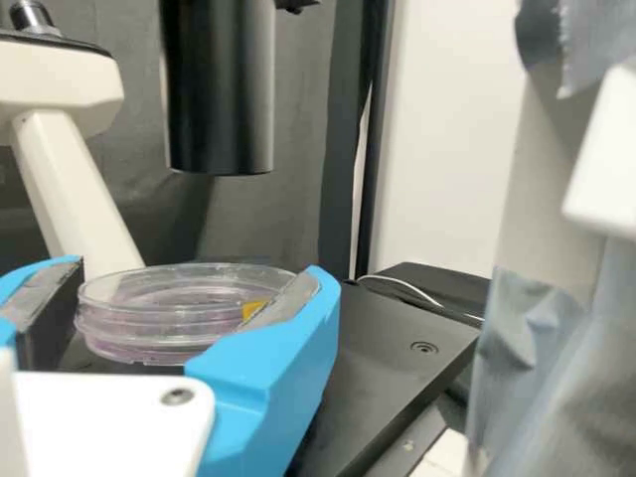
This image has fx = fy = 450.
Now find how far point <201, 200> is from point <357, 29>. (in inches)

18.4 in

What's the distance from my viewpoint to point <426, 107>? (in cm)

87.3 cm

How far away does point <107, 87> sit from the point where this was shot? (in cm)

32.6 cm

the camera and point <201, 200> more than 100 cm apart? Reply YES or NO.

NO

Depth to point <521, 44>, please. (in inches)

3.8 in

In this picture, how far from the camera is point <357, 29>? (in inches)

34.4 in

